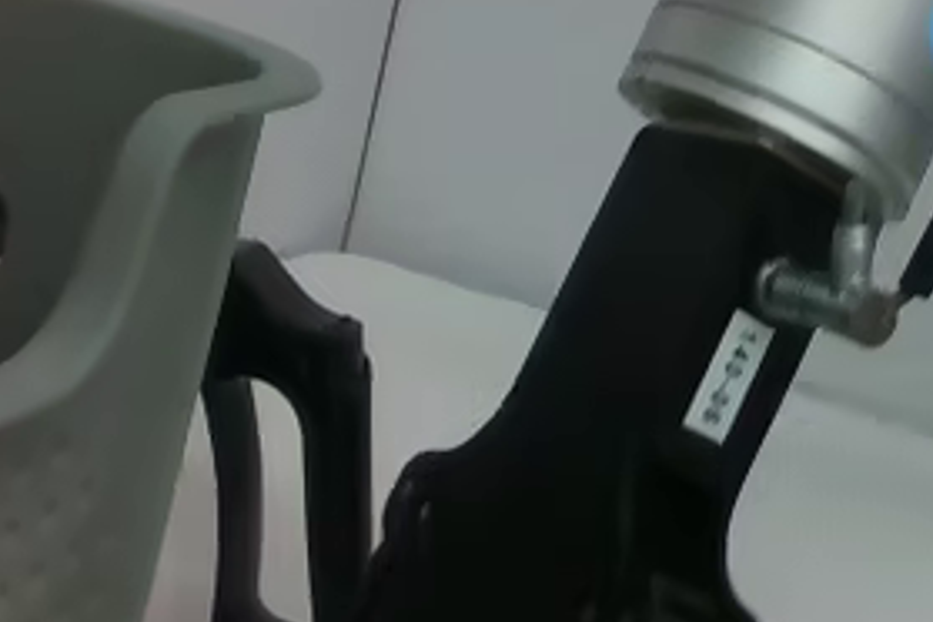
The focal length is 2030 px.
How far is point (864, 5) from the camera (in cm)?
36.3
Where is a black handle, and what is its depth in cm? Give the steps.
Location: (282, 342)
Edges: (217, 464), (371, 460)
Span in pixels = √((371 - 217)² + (464 - 460)²) = 154 px
Actual span ≈ 4.1 cm
Depth = focal length · actual span / span in pixels = 2030 · 4.1 / 154 = 54.0 cm
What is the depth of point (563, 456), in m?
0.362
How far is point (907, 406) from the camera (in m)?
0.939
